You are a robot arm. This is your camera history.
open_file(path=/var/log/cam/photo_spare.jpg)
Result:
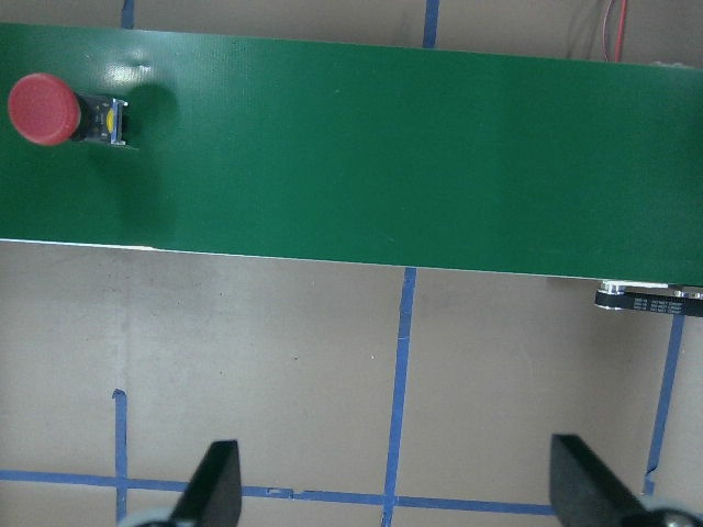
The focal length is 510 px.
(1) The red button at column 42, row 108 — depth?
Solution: 28.3 centimetres
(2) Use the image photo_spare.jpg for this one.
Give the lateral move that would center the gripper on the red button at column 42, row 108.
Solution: Left by 18.7 centimetres
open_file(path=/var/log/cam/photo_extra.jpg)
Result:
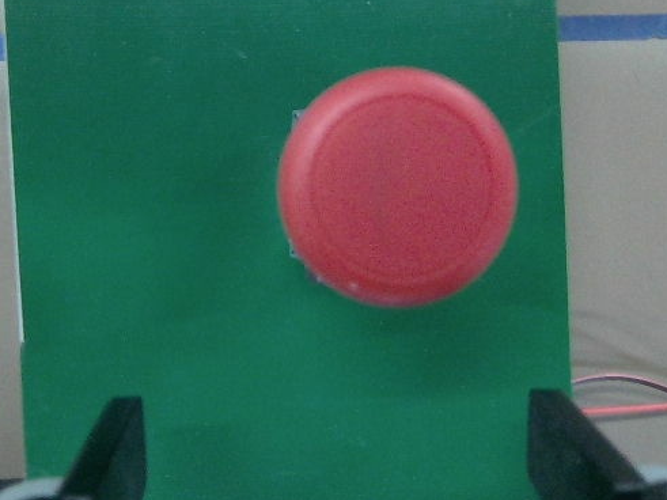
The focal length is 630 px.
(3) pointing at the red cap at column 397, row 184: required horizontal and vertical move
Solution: Right by 1.4 centimetres, up by 5.8 centimetres
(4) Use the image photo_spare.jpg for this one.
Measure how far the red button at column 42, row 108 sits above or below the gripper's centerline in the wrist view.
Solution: Up by 13.2 centimetres
